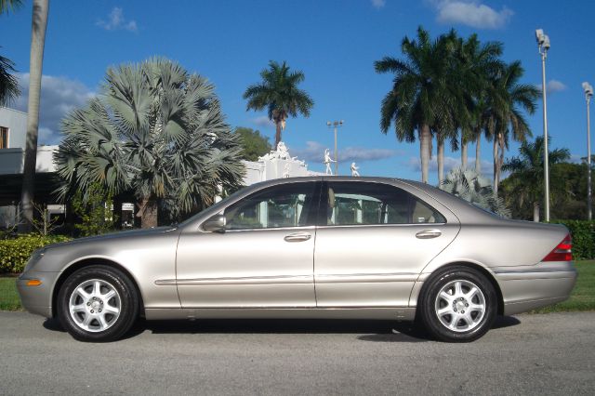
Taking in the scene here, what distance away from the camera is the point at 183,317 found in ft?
19.0

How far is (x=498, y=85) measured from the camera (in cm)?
4525

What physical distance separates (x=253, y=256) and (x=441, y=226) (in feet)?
5.97

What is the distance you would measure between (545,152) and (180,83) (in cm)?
1755

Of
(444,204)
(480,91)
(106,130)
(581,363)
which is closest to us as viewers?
(581,363)

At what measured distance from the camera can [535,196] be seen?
5166 centimetres

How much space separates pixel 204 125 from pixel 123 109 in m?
2.46

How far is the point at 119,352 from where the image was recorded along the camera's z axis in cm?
548

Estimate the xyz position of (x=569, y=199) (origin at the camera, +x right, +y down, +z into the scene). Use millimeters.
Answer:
(25745, 132, 58094)

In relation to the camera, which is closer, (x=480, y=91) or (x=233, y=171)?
(x=233, y=171)

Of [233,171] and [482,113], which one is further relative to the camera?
[482,113]

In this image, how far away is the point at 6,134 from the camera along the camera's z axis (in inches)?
1677

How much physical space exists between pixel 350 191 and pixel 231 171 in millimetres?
12421

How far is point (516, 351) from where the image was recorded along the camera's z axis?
542 cm

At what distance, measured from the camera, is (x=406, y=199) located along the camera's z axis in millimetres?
6113

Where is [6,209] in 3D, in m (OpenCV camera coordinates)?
(-20.48, 0.82, 43.25)

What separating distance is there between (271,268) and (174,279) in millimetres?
921

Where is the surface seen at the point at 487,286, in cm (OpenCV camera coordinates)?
(179, 84, 577)

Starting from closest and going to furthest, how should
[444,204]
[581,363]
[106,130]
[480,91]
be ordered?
[581,363], [444,204], [106,130], [480,91]

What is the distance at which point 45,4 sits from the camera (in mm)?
16906

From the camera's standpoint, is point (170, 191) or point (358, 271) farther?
point (170, 191)

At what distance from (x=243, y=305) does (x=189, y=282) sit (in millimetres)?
549

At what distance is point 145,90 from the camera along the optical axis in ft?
59.0
